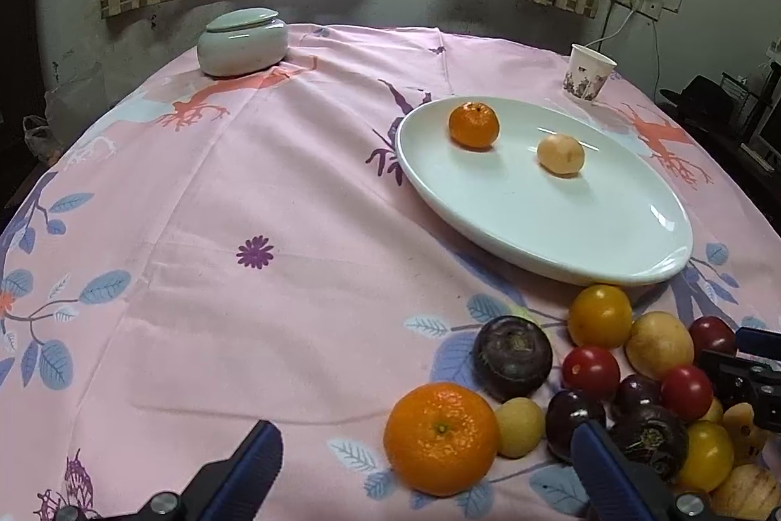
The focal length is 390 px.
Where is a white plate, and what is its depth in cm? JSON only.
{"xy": [614, 223], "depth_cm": 29.2}
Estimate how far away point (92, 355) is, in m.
0.160
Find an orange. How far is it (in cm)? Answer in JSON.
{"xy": [441, 435], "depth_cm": 13.7}
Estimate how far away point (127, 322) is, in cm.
17.9
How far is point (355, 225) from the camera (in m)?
0.252
